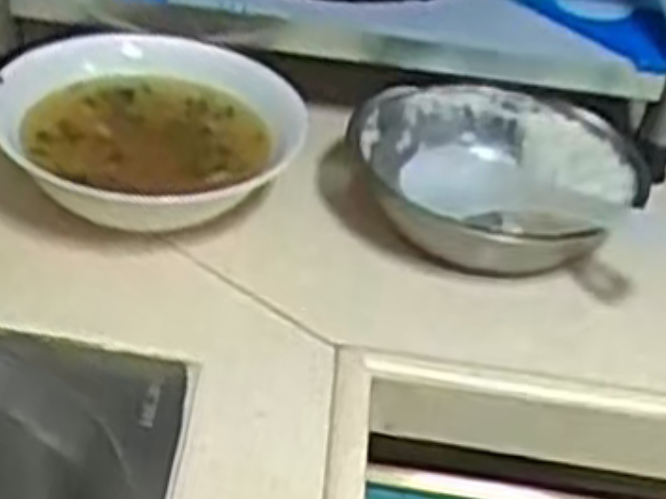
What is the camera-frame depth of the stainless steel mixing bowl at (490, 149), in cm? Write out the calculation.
Opposite edges: (346, 141), (647, 201)
True size across the line of sight ≈ 20.0 cm
Size in pixels = sqrt((647 - 346)^2 + (201 - 141)^2) = 307 px
Focal length ≈ 1300 px
Depth = focal length * true size / size in pixels = 1300 * 20.0 / 307 = 84.7 cm
